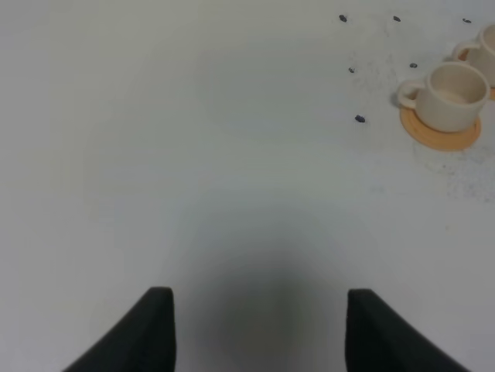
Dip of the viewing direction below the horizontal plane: 58°
